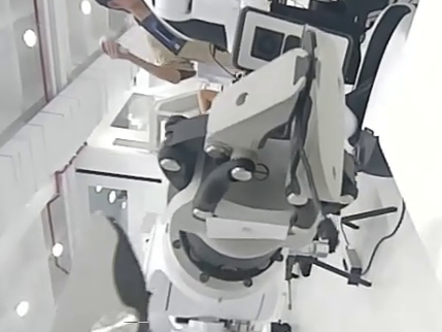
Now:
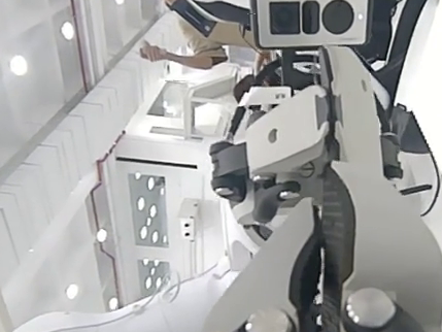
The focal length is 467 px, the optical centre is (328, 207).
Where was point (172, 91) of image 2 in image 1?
[138, 103]
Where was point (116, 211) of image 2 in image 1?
[74, 225]
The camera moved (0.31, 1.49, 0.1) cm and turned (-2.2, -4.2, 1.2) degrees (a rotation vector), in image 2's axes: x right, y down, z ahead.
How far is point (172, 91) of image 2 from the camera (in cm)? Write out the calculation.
Match in image 1: (138, 103)
Lens distortion: small
Corrected for the turn = (138, 103) rotated by (2.2, 4.2, -1.2) degrees = (173, 91)
Disparity in x = 173 - 172 = 1 px, too small to triangulate
Estimated depth ≈ 587.3 cm
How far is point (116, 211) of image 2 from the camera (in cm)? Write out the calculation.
Match in image 1: (74, 225)
Lens distortion: too large to triangulate
Estimated depth ≈ 580.2 cm
